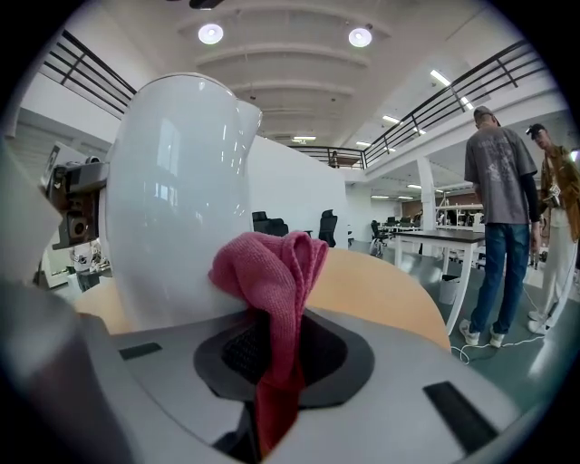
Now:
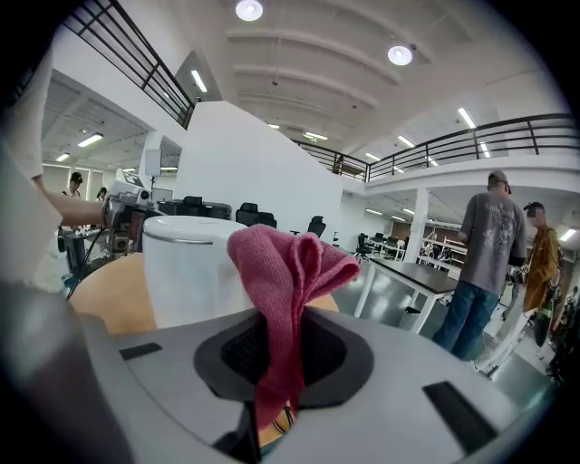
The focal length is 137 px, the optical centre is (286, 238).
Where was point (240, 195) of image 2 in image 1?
[246, 207]
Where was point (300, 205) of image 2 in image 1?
[307, 202]
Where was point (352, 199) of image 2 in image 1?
[356, 189]
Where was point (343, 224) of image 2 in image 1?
[354, 215]
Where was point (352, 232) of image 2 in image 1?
[364, 221]
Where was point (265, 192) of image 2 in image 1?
[271, 199]
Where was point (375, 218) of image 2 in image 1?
[383, 203]
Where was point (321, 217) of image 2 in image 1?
[330, 211]
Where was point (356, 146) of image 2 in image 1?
[345, 137]
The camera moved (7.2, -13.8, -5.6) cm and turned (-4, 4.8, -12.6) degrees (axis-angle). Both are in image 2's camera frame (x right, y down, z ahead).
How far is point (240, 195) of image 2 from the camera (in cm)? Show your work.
Same point in image 1: (246, 207)
Lens distortion: small
Without the rotation = (246, 207) rotated by (4, -4.8, 12.6) degrees = (242, 186)
Parallax in y = 186 - 195 = -9 px, too small to triangulate
Depth by eye: about 285.4 cm
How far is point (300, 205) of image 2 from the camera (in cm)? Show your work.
Same point in image 1: (307, 202)
Lens distortion: small
Without the rotation = (307, 202) rotated by (4, -4.8, 12.6) degrees = (304, 196)
Parallax in y = 196 - 205 = -9 px, too small to triangulate
Depth by eye: about 302.9 cm
